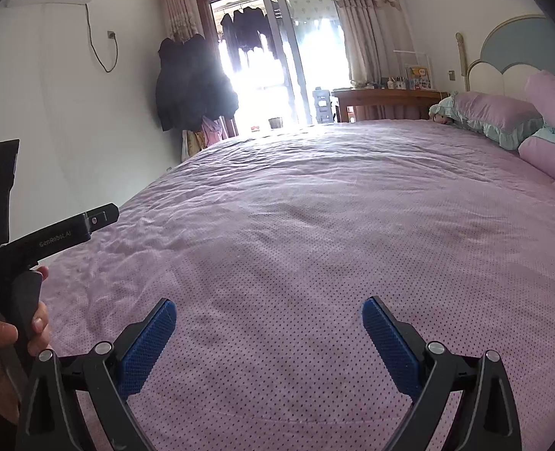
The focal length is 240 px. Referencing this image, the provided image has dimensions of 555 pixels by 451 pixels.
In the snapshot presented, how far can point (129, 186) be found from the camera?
154.4 cm

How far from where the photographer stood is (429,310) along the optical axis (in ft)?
0.570

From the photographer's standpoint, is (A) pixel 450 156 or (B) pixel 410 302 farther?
(A) pixel 450 156

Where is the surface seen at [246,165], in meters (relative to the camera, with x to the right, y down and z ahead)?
(-0.097, -0.189, 0.716)

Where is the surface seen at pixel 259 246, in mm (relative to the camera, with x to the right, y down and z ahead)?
(-24, 27, 307)

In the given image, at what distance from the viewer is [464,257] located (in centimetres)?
21.5

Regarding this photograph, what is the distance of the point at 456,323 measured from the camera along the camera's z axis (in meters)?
0.151

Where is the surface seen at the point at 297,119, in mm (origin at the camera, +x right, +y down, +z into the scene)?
(228, -1169, 2418)

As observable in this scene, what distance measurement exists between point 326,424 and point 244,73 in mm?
3023

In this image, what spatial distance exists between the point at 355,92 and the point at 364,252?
1.867 metres

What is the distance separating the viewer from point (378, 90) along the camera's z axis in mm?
1610

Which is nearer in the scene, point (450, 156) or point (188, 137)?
point (450, 156)

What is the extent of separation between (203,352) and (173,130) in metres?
2.375

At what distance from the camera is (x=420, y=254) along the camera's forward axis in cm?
23.8

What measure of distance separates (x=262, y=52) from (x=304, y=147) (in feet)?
7.562

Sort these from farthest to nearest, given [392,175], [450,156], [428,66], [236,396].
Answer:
[428,66] > [450,156] > [392,175] > [236,396]

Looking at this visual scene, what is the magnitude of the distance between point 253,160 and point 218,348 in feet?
2.215

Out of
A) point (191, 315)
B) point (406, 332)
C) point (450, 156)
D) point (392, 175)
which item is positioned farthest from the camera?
point (450, 156)

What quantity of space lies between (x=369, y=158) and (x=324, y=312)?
0.509 metres

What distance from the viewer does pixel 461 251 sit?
0.741 ft

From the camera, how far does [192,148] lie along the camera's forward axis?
6.877ft

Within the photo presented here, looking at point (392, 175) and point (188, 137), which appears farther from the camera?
point (188, 137)

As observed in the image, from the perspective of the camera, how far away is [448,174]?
449 millimetres
